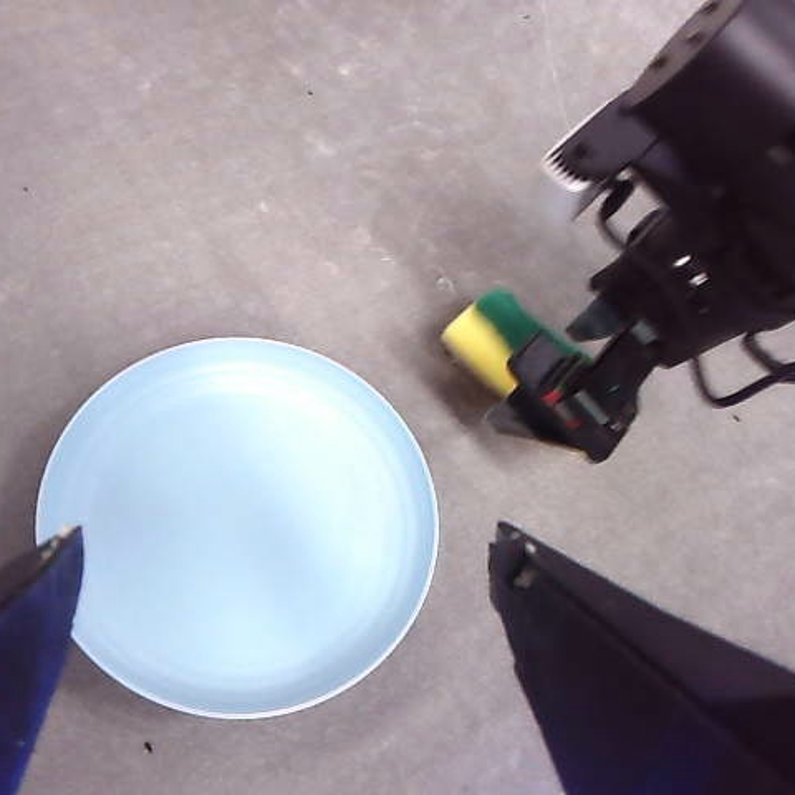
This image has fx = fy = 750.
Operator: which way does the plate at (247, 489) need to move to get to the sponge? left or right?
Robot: right
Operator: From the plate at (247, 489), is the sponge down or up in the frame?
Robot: up
